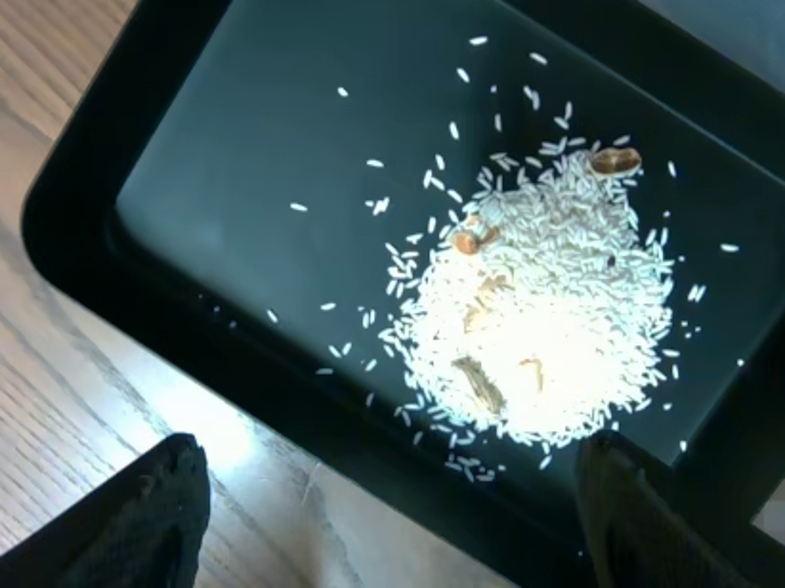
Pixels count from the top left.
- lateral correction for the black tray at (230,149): left
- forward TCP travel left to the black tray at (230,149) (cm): 17.0
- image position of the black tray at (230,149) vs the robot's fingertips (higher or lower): higher
